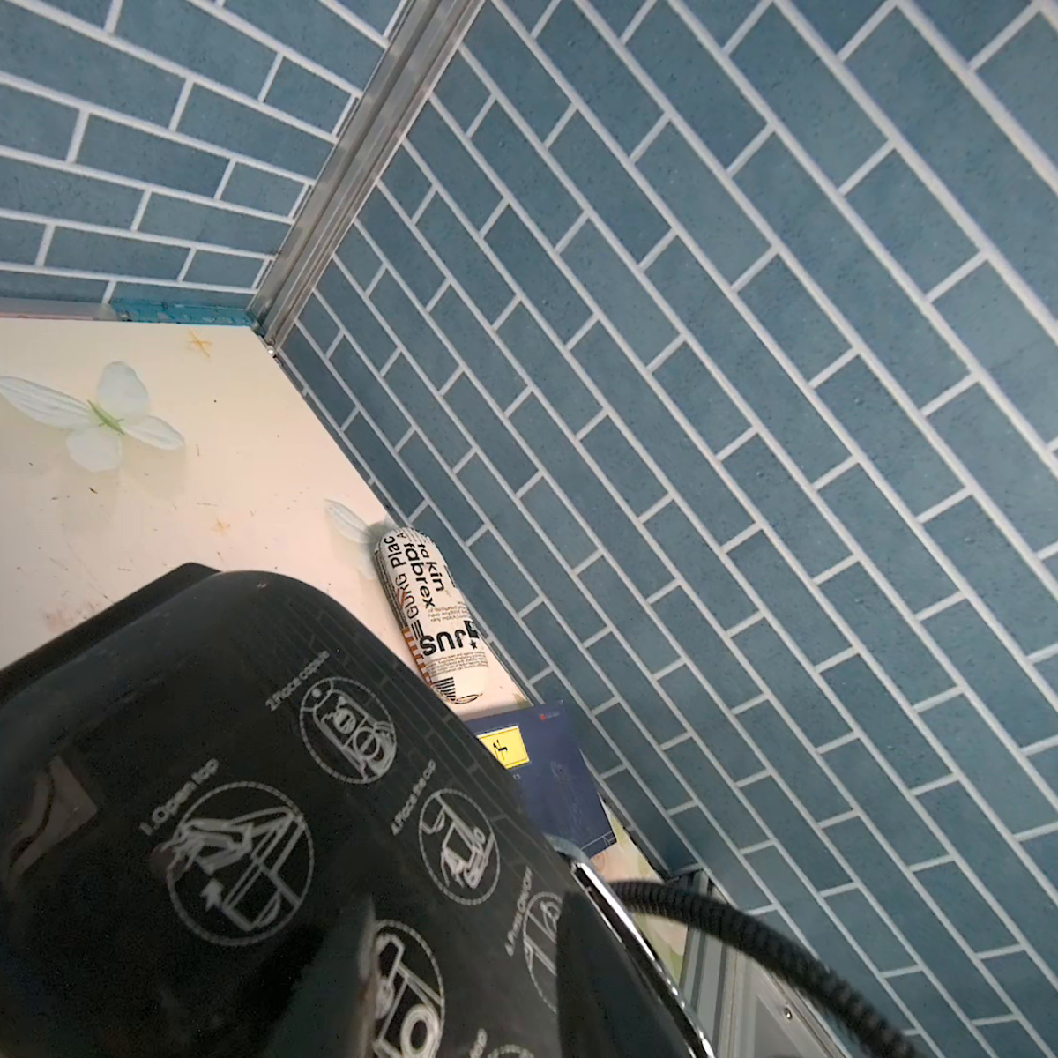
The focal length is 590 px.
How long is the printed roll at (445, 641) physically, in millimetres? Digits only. 152
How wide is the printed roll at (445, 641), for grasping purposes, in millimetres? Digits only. 60
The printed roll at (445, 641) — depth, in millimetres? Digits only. 490
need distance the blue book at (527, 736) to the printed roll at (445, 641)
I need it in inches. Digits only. 4.6
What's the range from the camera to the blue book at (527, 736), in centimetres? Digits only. 53.0
